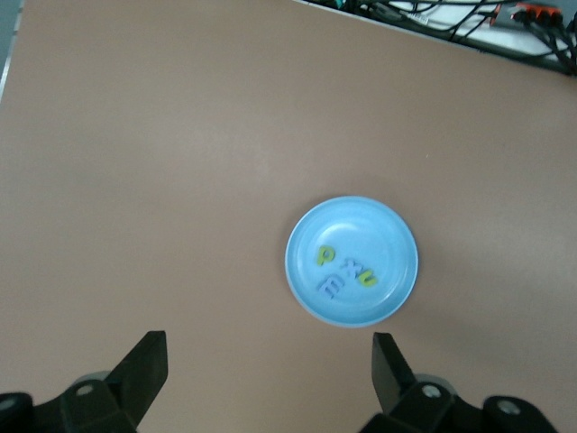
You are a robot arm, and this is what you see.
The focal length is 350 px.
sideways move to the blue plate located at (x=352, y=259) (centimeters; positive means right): 10.4
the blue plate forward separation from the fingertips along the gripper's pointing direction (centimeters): 38.2
